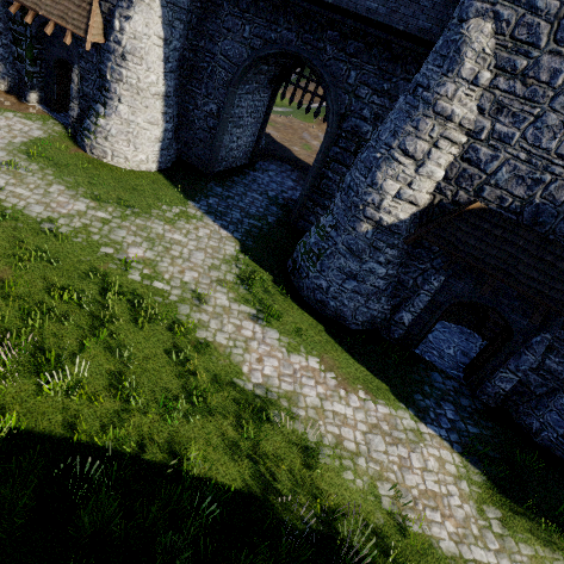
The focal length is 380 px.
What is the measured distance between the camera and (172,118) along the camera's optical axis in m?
16.6

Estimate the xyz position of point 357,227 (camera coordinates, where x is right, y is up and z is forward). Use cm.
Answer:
(228, 174, 1189)

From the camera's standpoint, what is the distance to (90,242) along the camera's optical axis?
11.7m

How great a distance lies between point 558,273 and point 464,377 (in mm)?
4692

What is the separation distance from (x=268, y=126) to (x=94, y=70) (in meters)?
15.7

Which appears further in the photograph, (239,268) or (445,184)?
(239,268)

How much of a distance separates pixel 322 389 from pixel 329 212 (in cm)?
558

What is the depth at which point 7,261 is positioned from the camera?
9908mm

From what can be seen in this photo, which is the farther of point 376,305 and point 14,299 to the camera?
point 376,305

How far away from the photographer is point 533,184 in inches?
395

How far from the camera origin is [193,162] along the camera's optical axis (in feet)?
60.8

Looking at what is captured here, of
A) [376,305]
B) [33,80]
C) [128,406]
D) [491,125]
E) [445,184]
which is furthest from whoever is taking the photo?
[33,80]

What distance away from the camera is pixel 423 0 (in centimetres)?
1148

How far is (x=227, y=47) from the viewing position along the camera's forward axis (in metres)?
15.3

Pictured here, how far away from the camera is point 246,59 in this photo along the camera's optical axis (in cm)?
1504

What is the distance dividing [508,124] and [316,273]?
672cm

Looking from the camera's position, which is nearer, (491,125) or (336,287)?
(491,125)

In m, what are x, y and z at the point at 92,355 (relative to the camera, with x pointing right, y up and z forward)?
(-4.49, -1.72, 8.87)

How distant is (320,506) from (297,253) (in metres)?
8.14

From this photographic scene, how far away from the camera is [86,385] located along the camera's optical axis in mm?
8058

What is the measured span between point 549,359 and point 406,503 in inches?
245

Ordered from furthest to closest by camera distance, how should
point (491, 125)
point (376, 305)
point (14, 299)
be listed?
point (376, 305)
point (491, 125)
point (14, 299)

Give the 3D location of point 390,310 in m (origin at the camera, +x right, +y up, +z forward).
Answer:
(3.61, -0.91, 13.35)
